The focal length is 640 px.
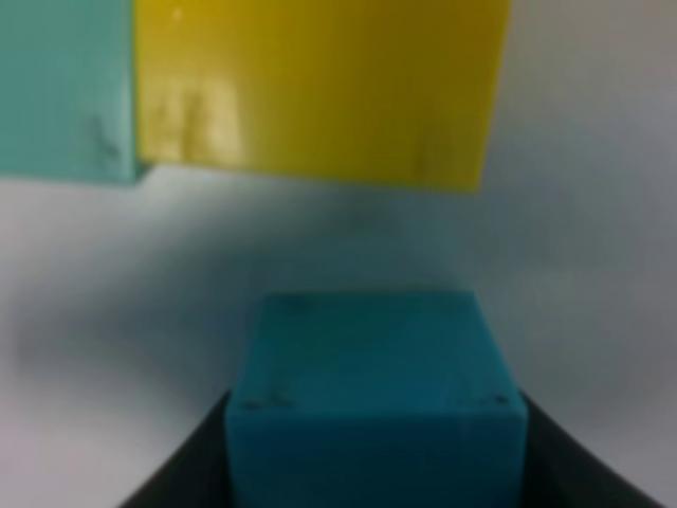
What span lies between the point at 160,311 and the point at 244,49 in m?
0.07

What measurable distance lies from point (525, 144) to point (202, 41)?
6.6 cm

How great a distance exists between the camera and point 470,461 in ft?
0.30

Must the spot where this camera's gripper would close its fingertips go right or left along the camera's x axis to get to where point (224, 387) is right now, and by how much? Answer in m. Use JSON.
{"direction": "left", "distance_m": 0.027}

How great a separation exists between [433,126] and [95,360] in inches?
3.38

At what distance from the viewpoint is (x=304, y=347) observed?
10.6cm

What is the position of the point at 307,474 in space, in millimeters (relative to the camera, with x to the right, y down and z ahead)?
(-4, 32, 93)

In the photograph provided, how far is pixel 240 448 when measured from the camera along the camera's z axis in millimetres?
92

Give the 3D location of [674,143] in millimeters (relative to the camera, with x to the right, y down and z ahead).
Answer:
(60, -20, 115)

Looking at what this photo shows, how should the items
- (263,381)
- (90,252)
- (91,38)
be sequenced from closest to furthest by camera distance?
(91,38) → (263,381) → (90,252)

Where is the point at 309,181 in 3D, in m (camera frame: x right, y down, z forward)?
(-0.005, -0.014, 0.116)

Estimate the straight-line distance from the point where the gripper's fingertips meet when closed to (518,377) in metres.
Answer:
0.03

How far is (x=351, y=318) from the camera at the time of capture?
4.51 inches

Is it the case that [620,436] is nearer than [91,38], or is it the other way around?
[91,38]

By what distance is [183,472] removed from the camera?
0.09m

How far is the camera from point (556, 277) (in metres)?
0.12

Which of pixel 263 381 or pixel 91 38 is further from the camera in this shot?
pixel 263 381

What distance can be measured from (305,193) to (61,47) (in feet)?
0.17

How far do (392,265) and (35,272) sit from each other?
6.7 centimetres

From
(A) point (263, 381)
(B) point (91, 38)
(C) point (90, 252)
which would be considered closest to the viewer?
(B) point (91, 38)

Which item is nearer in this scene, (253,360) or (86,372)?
(253,360)

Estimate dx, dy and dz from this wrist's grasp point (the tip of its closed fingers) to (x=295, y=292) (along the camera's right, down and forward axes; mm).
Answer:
(-12, -24, 3)

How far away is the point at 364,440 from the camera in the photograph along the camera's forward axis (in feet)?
0.30

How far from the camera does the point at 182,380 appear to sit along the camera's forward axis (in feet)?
0.42

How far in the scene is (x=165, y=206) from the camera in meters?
0.12

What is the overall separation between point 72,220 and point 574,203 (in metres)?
0.09
